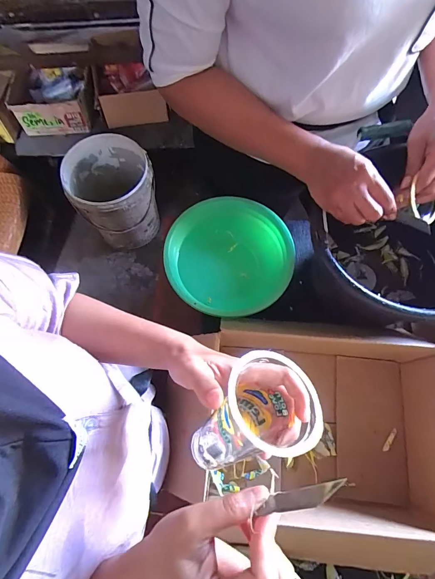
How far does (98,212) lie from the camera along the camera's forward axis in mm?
1128

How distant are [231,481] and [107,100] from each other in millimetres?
1241

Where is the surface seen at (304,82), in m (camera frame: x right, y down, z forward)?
(0.110, -0.263, 0.417)

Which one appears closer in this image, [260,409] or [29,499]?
[29,499]

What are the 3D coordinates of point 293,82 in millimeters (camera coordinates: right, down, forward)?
(99, -268, 426)

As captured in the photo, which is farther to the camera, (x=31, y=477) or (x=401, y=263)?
(x=401, y=263)

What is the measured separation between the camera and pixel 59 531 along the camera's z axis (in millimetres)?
232

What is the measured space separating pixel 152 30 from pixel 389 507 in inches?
29.62

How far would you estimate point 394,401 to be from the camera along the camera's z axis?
1.911 ft

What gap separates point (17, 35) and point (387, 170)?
1.97 metres

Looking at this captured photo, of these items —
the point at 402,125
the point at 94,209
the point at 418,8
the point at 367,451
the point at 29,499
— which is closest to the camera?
the point at 29,499

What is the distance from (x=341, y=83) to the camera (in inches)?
16.16

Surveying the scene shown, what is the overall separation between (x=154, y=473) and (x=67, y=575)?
0.20 metres

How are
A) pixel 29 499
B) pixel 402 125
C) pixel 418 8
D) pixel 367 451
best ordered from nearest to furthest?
1. pixel 29 499
2. pixel 418 8
3. pixel 402 125
4. pixel 367 451

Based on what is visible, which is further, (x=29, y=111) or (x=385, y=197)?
(x=29, y=111)

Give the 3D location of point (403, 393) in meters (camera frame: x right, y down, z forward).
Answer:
(0.330, 0.186, 0.585)

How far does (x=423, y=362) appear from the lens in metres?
0.58

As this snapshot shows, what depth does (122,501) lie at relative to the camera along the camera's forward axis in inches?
12.51

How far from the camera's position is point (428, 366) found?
22.48 inches

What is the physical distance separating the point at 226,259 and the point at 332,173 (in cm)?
27.6

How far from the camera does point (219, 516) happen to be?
20.5 cm

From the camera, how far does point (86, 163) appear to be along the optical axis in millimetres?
1252

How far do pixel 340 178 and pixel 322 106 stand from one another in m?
0.11
